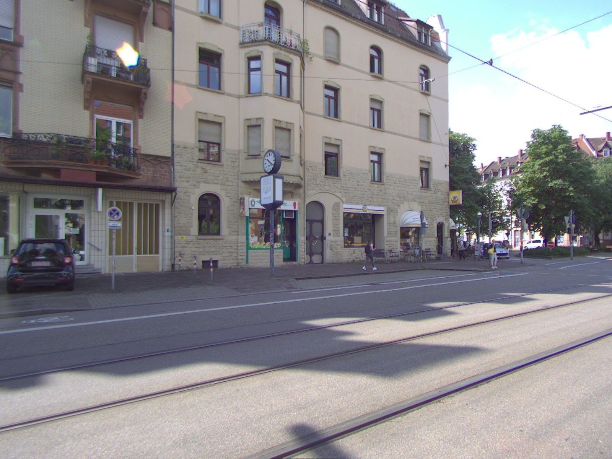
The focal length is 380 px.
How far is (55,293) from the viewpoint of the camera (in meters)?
10.7

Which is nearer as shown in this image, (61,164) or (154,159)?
(61,164)

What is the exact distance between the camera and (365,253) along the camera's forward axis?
19812 mm

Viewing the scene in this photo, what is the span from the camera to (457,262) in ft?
74.2

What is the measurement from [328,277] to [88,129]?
11.6 metres

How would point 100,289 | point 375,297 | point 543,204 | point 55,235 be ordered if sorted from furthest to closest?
point 543,204 > point 55,235 > point 100,289 > point 375,297

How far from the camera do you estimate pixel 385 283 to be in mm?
14087

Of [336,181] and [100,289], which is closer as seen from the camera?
[100,289]

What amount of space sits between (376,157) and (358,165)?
2.33m

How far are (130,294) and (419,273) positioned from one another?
12704 mm

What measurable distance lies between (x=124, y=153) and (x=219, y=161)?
428 cm

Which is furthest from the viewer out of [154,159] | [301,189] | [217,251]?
[301,189]

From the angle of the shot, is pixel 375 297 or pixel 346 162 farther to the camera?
pixel 346 162

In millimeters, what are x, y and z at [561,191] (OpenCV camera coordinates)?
(25679, -3664, 37715)

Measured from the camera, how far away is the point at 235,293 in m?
11.8

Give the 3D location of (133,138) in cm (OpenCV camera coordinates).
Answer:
(-760, -384, 1666)

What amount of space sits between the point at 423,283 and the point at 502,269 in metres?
8.73

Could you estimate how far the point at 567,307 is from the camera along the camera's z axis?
8002mm

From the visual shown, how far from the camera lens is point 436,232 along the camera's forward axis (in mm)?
29410

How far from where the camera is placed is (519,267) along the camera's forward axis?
21176mm

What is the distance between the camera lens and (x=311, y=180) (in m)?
22.0

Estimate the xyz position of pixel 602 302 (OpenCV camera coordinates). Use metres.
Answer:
(6.77, 1.61, 8.55)

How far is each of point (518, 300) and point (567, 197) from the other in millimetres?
35583
